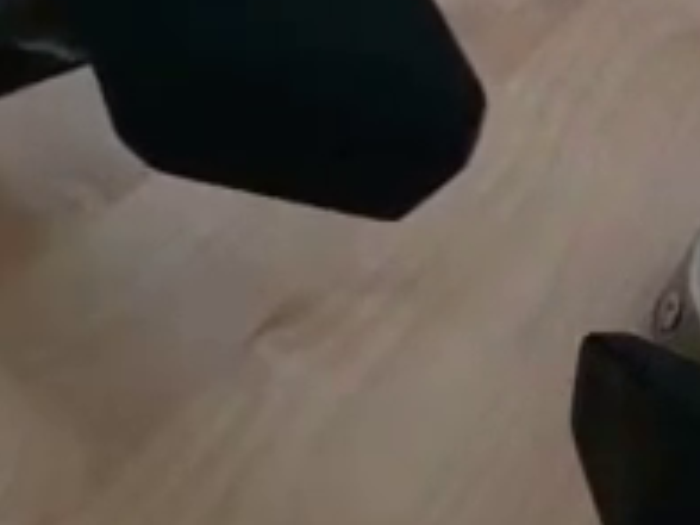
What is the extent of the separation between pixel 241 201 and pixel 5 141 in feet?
0.172

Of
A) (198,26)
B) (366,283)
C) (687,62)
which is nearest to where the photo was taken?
(198,26)

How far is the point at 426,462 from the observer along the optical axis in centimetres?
20.6

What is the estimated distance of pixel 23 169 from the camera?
23.4cm

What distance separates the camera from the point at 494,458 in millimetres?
212

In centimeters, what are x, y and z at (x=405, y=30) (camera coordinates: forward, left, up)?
(15.5, -0.7, 3.1)

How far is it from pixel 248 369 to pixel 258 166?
71 mm

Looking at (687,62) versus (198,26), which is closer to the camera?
(198,26)

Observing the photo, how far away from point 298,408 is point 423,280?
0.049 metres

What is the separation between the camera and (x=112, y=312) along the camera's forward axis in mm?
211

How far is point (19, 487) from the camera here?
0.176 metres

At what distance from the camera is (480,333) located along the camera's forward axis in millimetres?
236

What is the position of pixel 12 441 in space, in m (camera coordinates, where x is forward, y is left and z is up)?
(0.182, 0.054, -0.029)

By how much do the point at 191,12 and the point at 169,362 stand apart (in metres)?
0.083

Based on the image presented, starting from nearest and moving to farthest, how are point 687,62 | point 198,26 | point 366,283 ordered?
1. point 198,26
2. point 366,283
3. point 687,62

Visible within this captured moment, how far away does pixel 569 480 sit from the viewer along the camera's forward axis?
21.3cm

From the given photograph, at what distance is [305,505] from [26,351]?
0.054m

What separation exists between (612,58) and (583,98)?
27 mm

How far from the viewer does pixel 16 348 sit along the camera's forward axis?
0.647 ft

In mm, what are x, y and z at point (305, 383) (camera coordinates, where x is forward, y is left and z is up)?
(212, 9, -22)

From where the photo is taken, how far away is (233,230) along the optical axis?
0.239 meters

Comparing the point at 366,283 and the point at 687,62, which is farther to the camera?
the point at 687,62
